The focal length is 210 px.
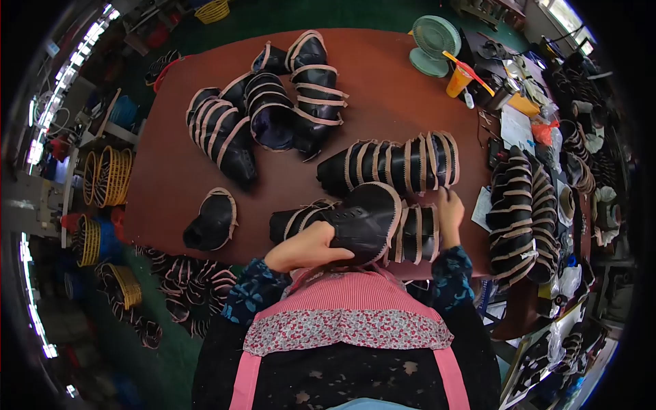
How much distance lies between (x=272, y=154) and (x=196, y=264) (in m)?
0.998

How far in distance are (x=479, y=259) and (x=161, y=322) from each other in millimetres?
2513

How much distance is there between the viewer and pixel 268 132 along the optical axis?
0.726 meters

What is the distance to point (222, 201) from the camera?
702mm

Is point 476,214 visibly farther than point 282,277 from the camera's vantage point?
Yes

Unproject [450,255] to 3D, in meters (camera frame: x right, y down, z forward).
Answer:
(0.297, 0.098, 0.416)

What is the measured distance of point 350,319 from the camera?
244 mm

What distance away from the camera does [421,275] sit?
2.257ft

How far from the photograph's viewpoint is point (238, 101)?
2.258 feet

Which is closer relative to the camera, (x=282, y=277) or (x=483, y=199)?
(x=282, y=277)

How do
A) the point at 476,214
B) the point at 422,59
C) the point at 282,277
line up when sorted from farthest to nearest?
the point at 422,59, the point at 476,214, the point at 282,277

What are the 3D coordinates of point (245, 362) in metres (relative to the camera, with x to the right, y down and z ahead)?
(-0.092, 0.179, 0.193)

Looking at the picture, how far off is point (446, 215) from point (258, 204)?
1.941ft

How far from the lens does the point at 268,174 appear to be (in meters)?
0.719

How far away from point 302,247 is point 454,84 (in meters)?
0.885

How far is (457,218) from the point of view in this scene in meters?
0.462

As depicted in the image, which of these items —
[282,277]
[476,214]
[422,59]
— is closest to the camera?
[282,277]

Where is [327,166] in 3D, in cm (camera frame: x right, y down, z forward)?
(1.6, -14.2, 63.5)

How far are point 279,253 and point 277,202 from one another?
1.292 ft

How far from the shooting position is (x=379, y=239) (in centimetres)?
41.5

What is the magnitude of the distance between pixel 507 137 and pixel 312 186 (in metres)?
0.908

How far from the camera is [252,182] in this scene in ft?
2.342
